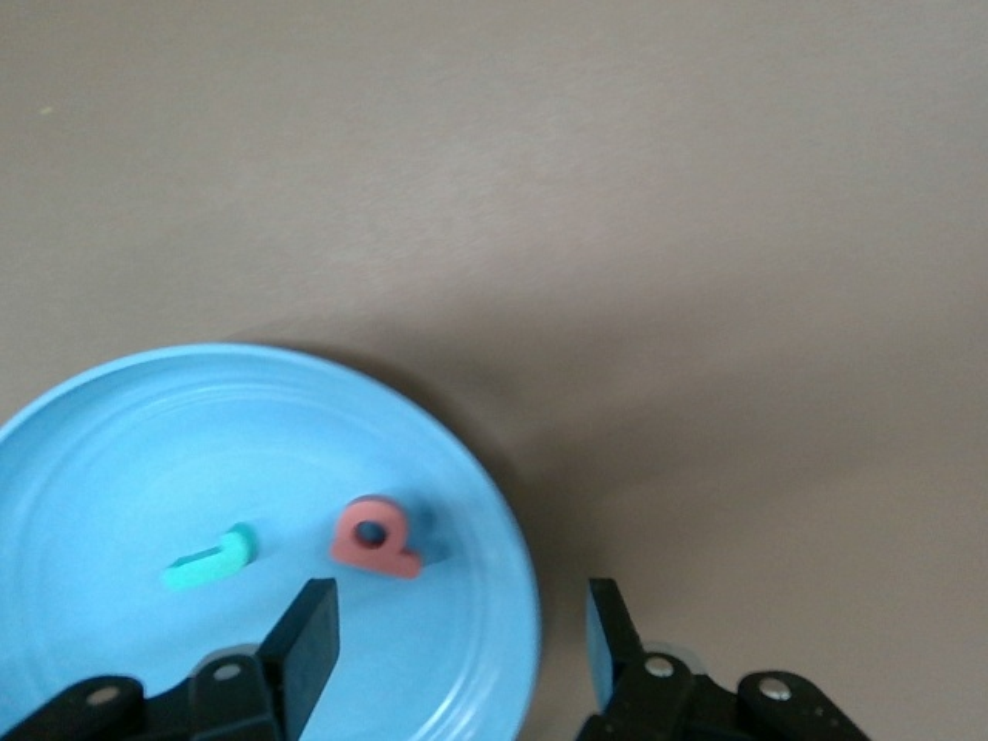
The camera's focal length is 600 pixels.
The side offset from the fingertips to the blue plate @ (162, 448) works out to 104 mm to the left.
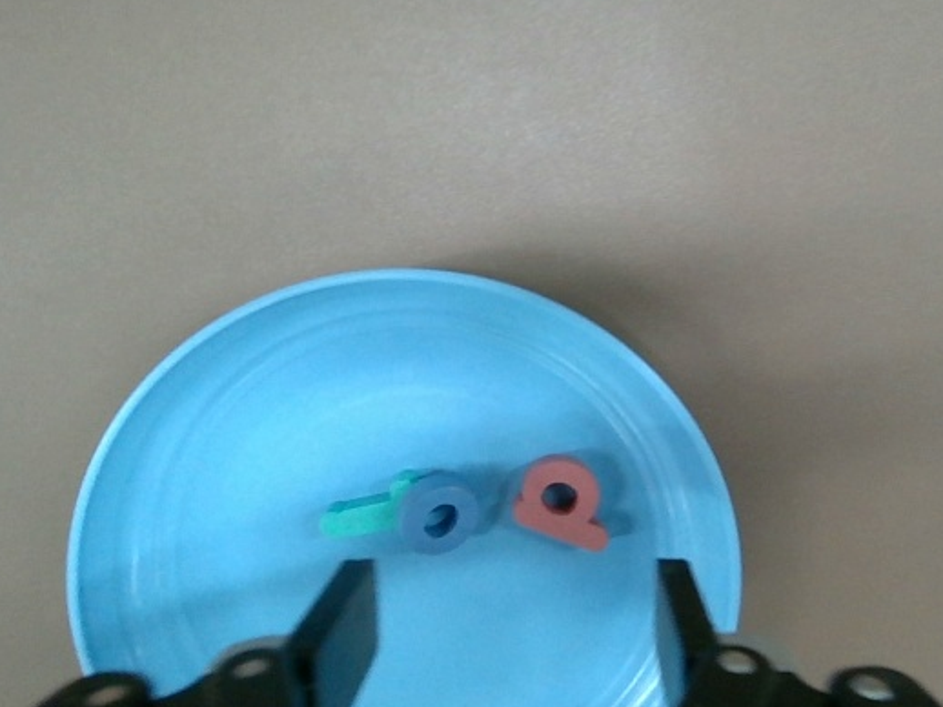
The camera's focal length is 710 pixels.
The side offset from the fingertips to the blue plate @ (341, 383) works out to 56 mm to the left.
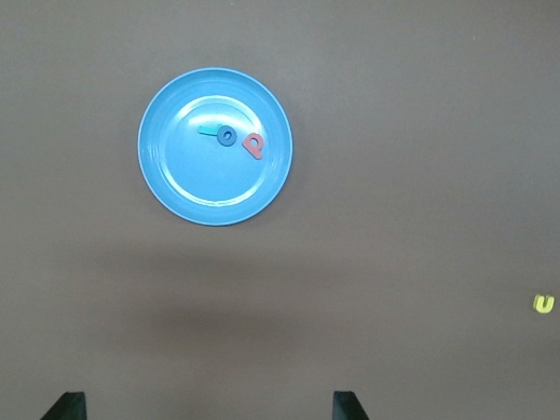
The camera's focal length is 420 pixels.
The side offset from the fingertips to the blue plate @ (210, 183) works out to 26 mm to the left.
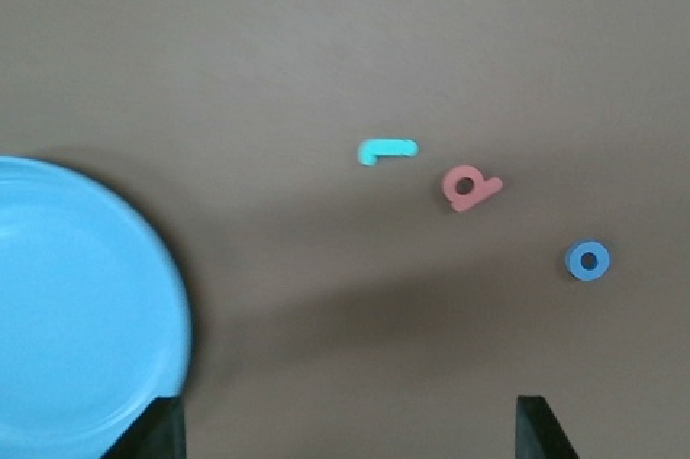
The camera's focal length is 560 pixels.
The side offset from the fingertips to the blue plate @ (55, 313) works out to 187 mm to the left.
